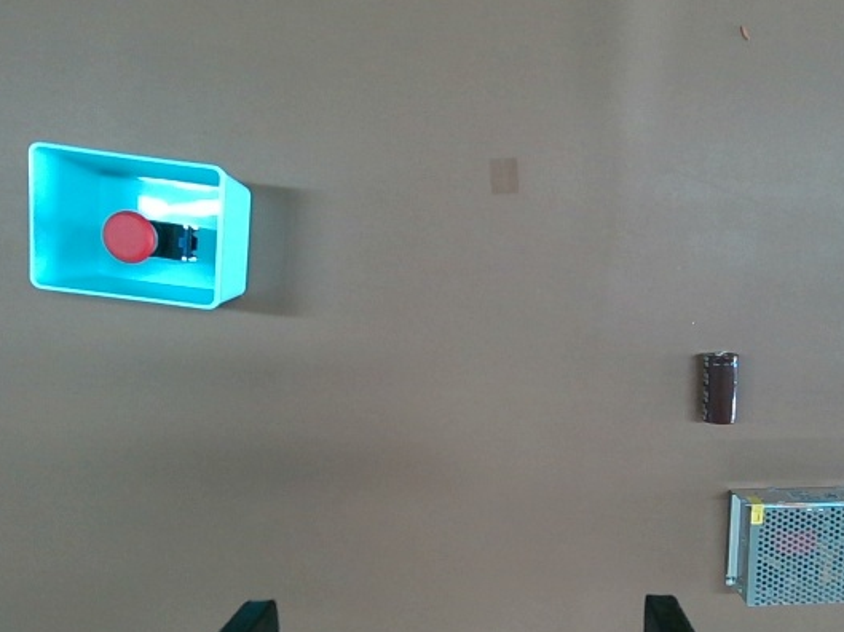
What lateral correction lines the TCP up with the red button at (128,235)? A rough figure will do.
0.27 m left.
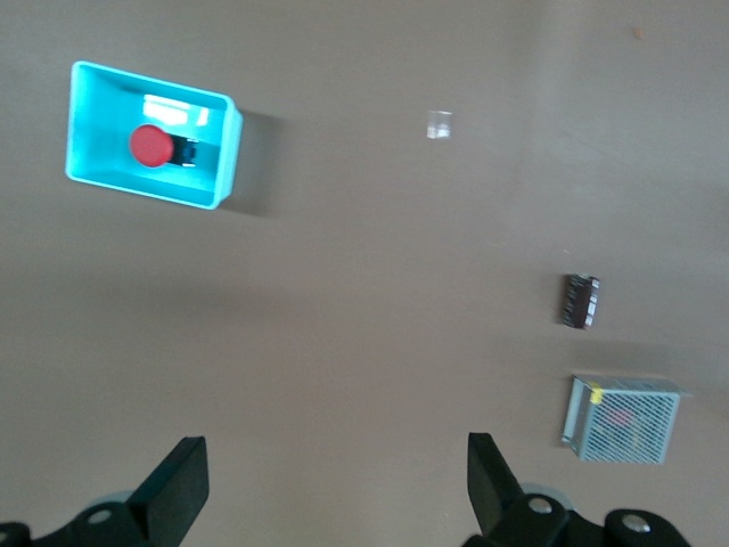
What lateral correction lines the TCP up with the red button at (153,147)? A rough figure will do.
0.19 m left.
